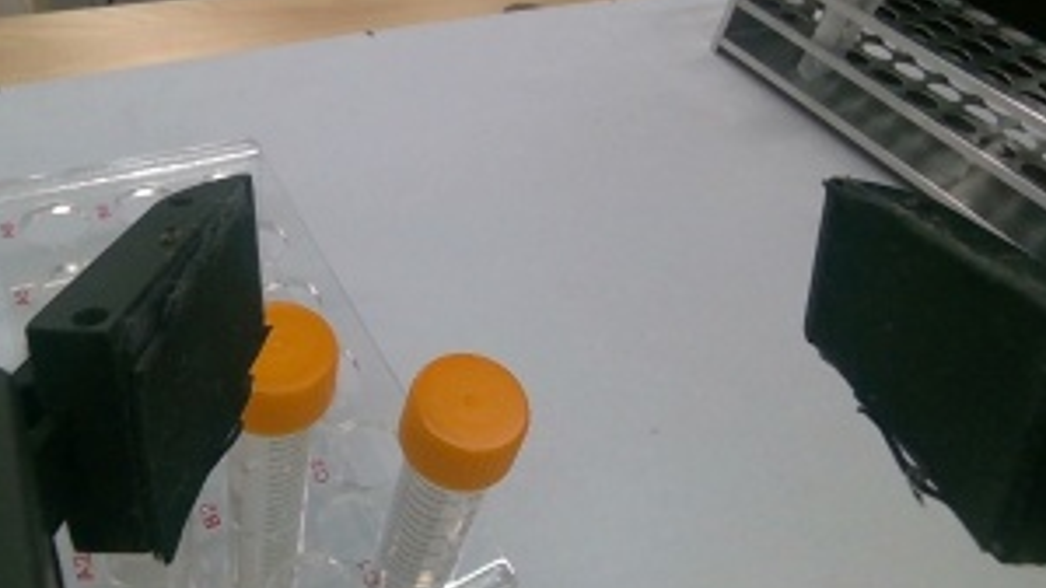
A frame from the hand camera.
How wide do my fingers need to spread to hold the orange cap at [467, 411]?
2.1 centimetres

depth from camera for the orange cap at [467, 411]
12.5 centimetres

